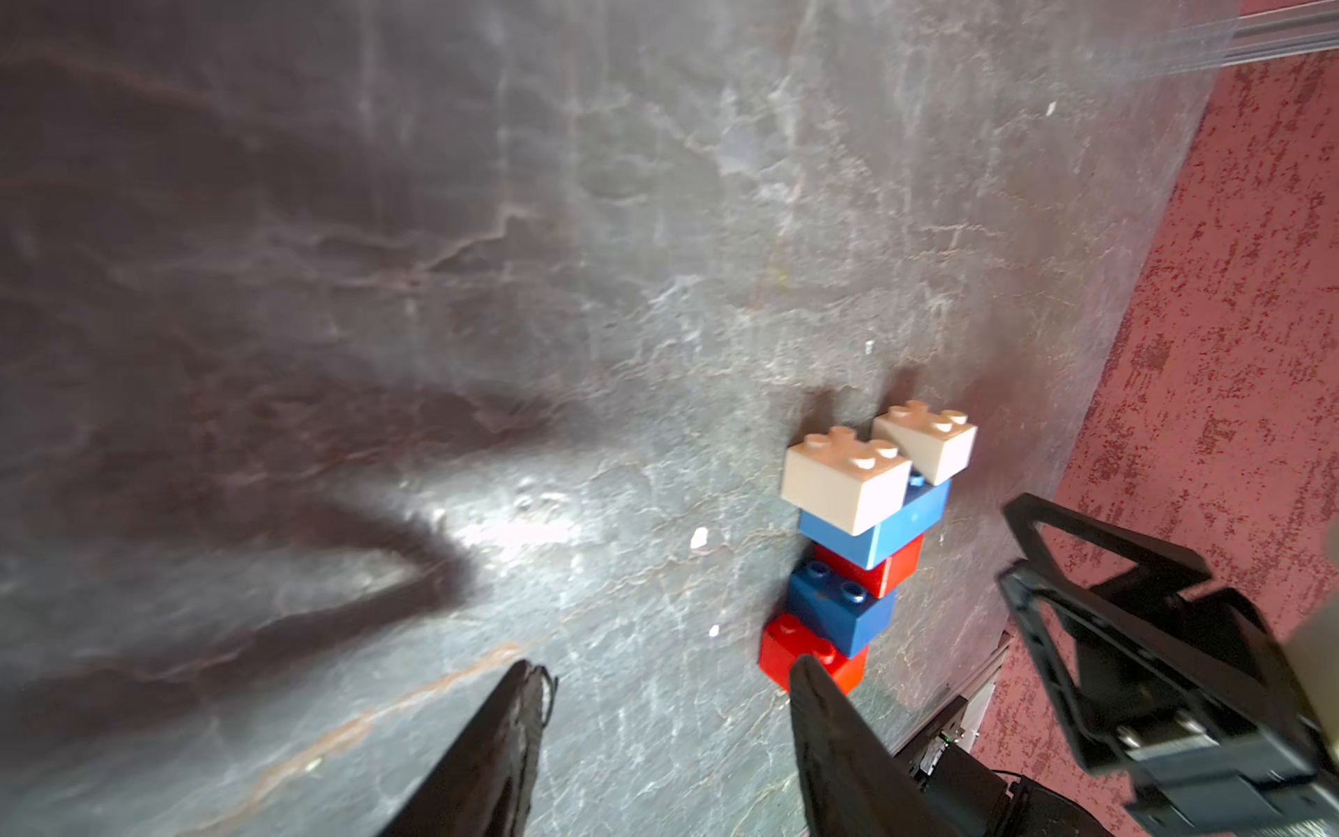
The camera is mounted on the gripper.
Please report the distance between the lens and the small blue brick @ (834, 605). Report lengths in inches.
7.4

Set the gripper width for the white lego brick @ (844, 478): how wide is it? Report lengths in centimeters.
3.0

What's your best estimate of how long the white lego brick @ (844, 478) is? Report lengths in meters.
0.044

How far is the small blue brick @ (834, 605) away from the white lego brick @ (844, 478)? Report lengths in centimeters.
6.0

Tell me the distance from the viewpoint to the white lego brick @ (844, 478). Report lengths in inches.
6.2

